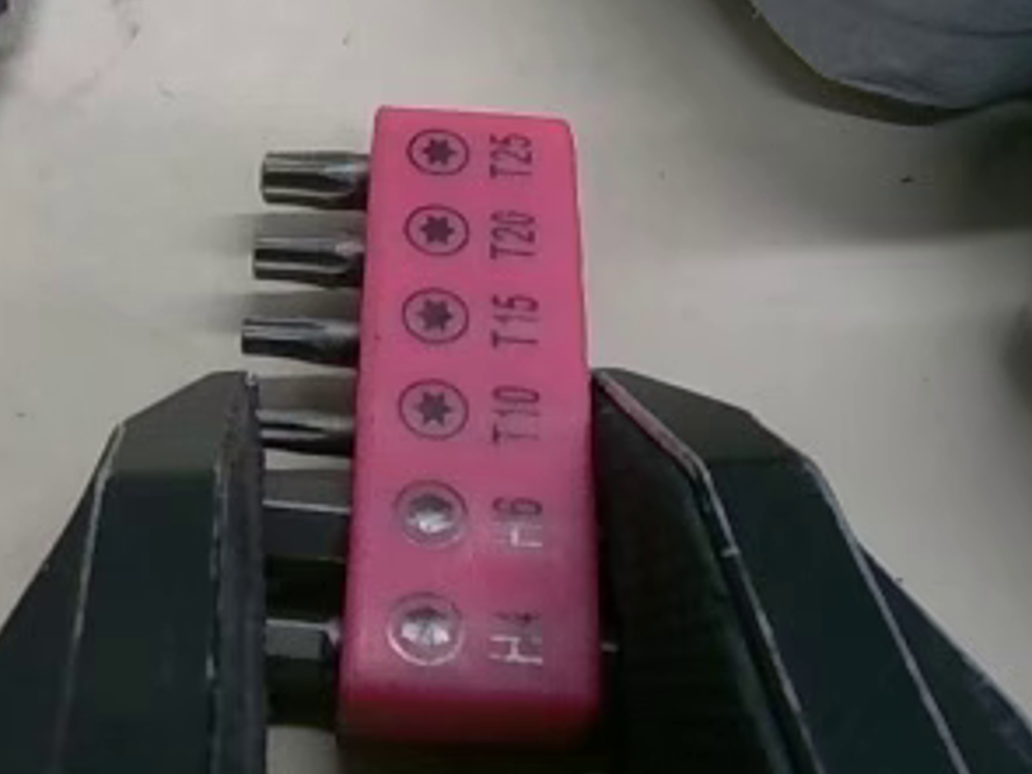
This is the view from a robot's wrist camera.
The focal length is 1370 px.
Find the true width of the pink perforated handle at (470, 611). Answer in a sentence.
The physical width of the pink perforated handle at (470, 611) comes out to 1.5 centimeters.
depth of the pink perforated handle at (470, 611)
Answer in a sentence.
Judging by eye, the pink perforated handle at (470, 611) is 8.6 centimeters from the camera.
